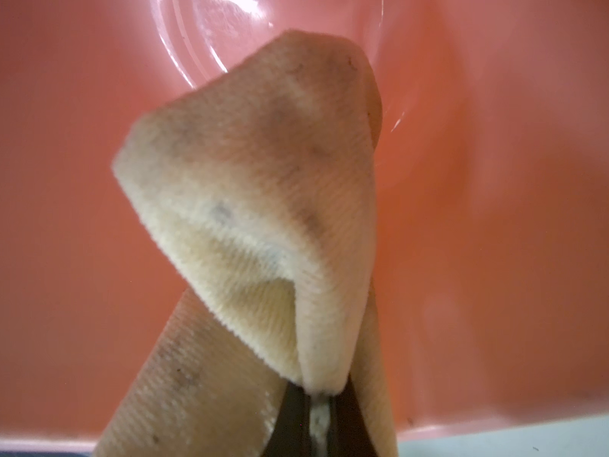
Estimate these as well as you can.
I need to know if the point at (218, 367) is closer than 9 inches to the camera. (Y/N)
Y

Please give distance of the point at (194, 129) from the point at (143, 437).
3.4 inches

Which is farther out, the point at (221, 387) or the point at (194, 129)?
the point at (221, 387)

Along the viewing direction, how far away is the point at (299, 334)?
3.3 inches

